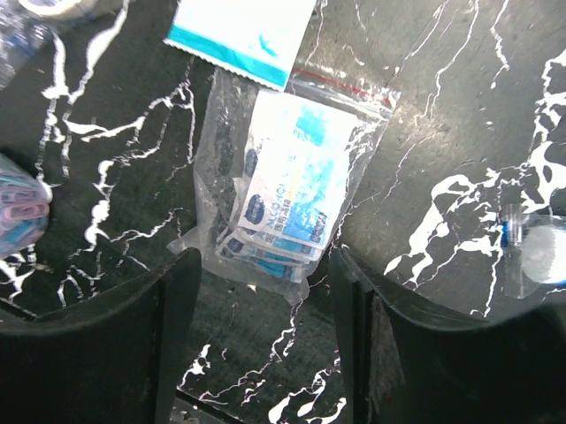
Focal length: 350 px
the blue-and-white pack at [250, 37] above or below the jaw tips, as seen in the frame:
above
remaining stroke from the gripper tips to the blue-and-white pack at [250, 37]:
8.7 centimeters
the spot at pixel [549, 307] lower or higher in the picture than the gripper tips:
lower
